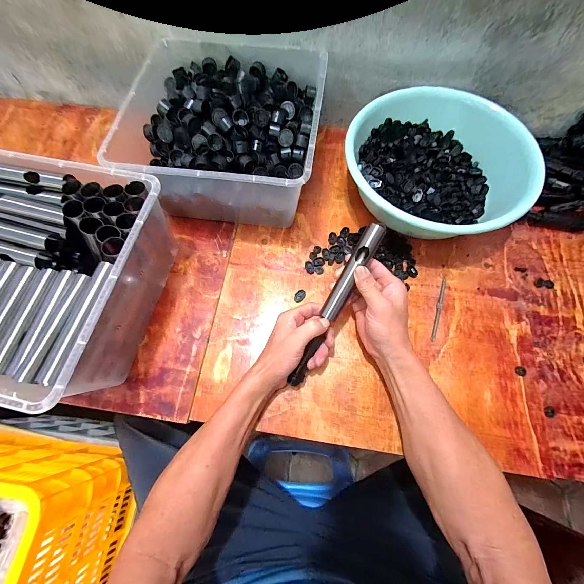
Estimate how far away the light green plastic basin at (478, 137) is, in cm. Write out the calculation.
Endpoints: (346, 162), (545, 163)
True size ≈ 35.6 cm
Size in the image = √((545 − 346)² + (163 − 162)²) = 199 px
Focal length ≈ 270 px
Depth = focal length × true size ÷ size in the image = 270 × 35.6 ÷ 199 = 48.3 cm
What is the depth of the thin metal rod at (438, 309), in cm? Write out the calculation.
Endpoints: (445, 278), (432, 341)
True size ≈ 10.5 cm
Size in the image = √((445 − 432)² + (341 − 278)²) = 64 px
Depth = focal length × true size ÷ size in the image = 270 × 10.5 ÷ 64 = 44.3 cm
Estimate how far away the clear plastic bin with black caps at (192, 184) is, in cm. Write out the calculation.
Endpoints: (101, 145), (316, 145)
True size ≈ 38.4 cm
Size in the image = 316 − 101 = 215 px
Depth = focal length × true size ÷ size in the image = 270 × 38.4 ÷ 215 = 48.2 cm
